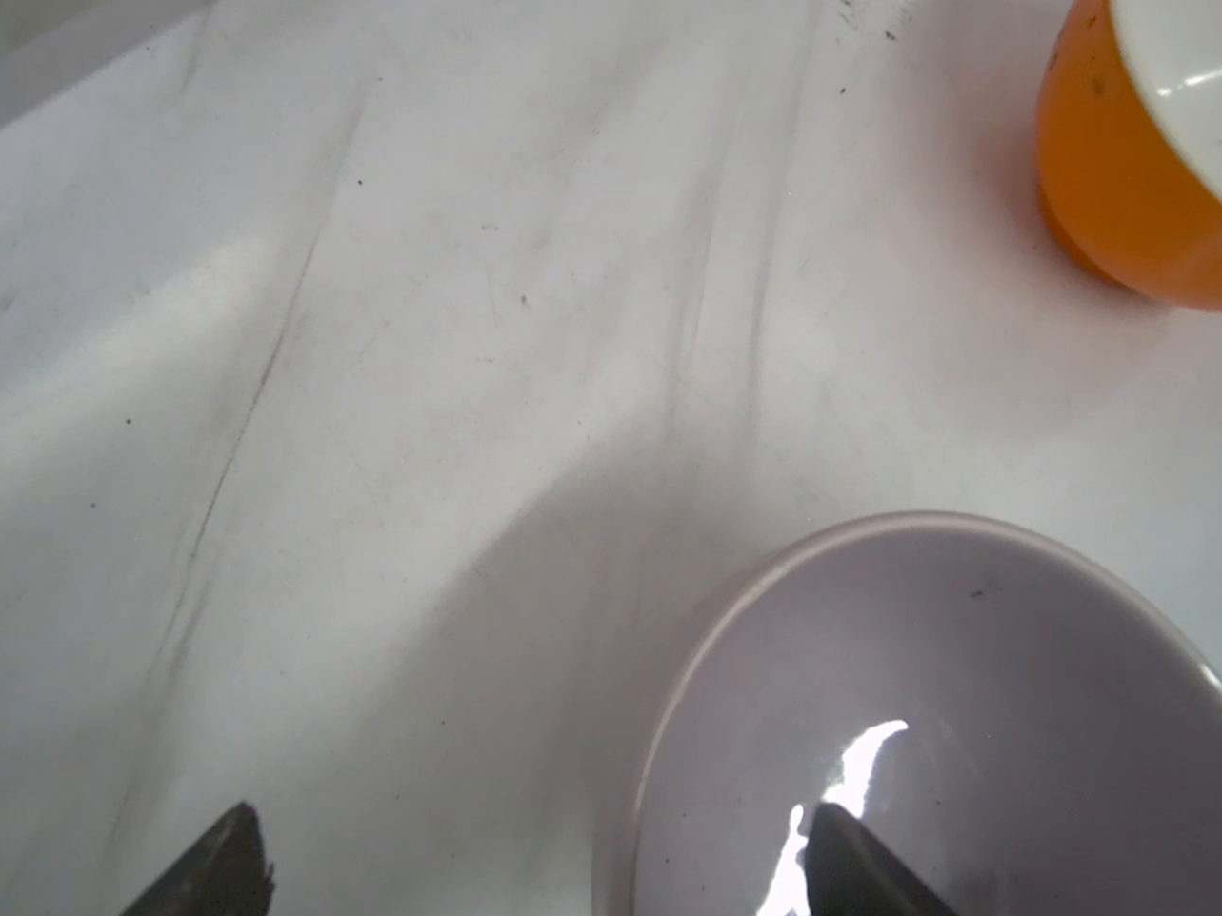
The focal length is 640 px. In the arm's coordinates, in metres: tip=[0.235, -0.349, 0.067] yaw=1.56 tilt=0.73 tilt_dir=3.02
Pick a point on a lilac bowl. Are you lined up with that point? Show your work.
Lilac bowl: pixel (1017, 714)
Where the gripper would land if it went straight down: (506, 779)
Gap right in the image ≈ 0.107 m
Gap up in the image ≈ 0.013 m
Image right, in the arm's axes = (cos(yaw), sin(yaw)) = (cos(1.56), sin(1.56)) = (0.011, 1.000)
Image up, in the arm's axes = (-sin(yaw), cos(yaw)) = (-1.000, 0.011)
Move = gap right * image right + gap up * image up = 0.107 * (0.011, 1.000) + 0.013 * (-1.000, 0.011) = (-0.012, 0.107) m
New position = tip + move = (0.235, -0.349) + (-0.012, 0.107) = (0.223, -0.242) m
Distance to move = sqrt((-0.012)^2 + 0.107^2) = 0.108 m
Lined up (within 0.02 m)? 0.108 >= 0.02, so no
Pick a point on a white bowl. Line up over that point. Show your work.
White bowl: pixel (1116, 182)
Where the gripper would land if it went straight down: (506, 779)
Gap right in the image ≈ 0.153 m
Gap up in the image ≈ 0.134 m
Image right, in the arm's axes = (cos(yaw), sin(yaw)) = (cos(1.56), sin(1.56)) = (0.011, 1.000)
Image up, in the arm's axes = (-sin(yaw), cos(yaw)) = (-1.000, 0.011)
Move = gap right * image right + gap up * image up = 0.153 * (0.011, 1.000) + 0.134 * (-1.000, 0.011) = (-0.132, 0.154) m
New position = tip + move = (0.235, -0.349) + (-0.132, 0.154) = (0.103, -0.195) m
Distance to move = sqrt((-0.132)^2 + 0.154^2) = 0.203 m
Lined up before the move (within 0.02 m)? 0.203 >= 0.02, so no
